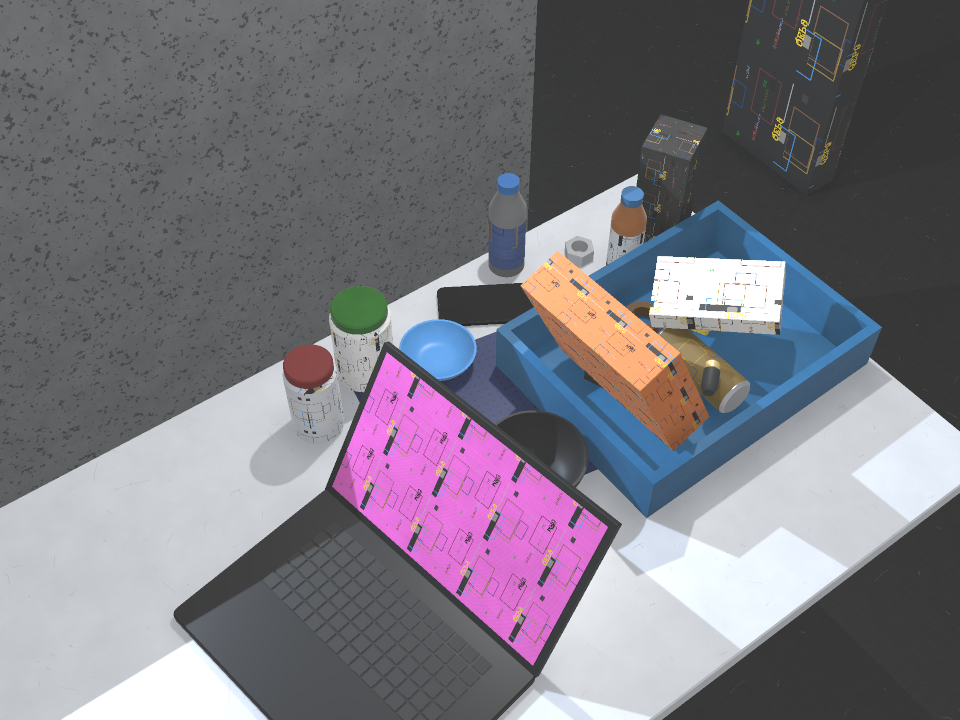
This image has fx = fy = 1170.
camera range to the bowl located at (x=440, y=347) (metres): 1.59
the surface at (x=411, y=53) z-depth (metres): 1.77
camera depth of the box located at (x=617, y=350) (metres): 1.33
camera range to the phone located at (x=482, y=303) (metres): 1.63
viewer distance to the nut located at (x=580, y=246) (metres): 1.70
the surface at (x=596, y=659) observed depth (metres): 1.31
